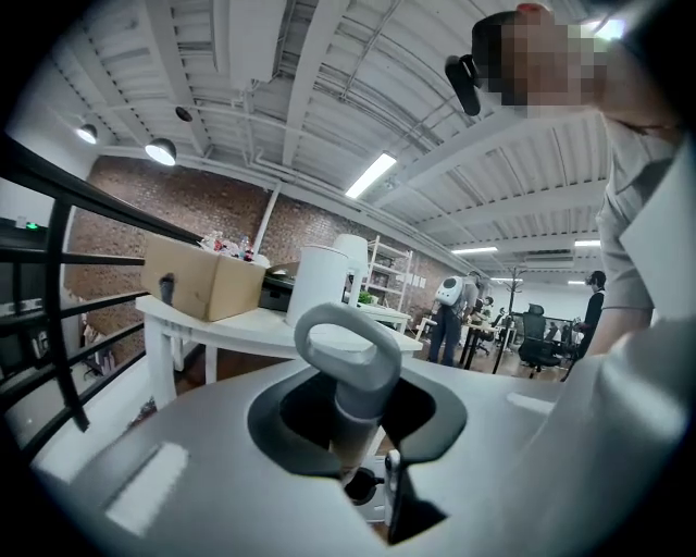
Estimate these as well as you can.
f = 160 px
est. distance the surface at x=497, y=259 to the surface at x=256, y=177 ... 6.50 m.
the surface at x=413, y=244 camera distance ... 4.34 m.
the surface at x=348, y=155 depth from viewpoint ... 2.19 m.
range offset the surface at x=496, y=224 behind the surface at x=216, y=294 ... 2.59 m.
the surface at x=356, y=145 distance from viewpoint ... 2.12 m.
